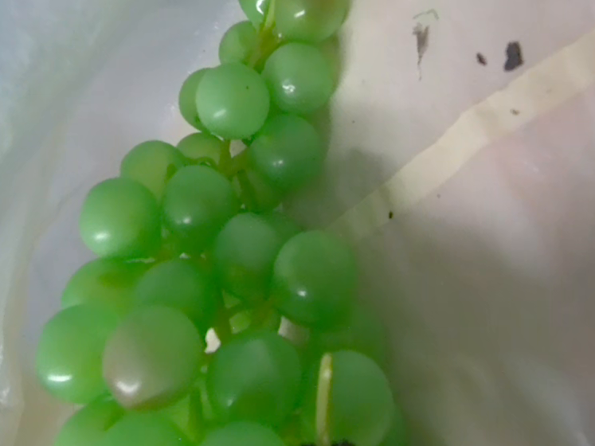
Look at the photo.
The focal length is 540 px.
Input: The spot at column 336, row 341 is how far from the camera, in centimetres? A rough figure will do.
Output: 12 centimeters.
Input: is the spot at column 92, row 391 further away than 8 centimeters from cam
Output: Yes.
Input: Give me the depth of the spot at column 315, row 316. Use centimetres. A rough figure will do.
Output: 11 centimeters.
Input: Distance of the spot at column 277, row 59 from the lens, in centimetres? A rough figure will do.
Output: 13 centimeters.
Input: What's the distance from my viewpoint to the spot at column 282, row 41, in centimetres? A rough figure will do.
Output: 14 centimeters.
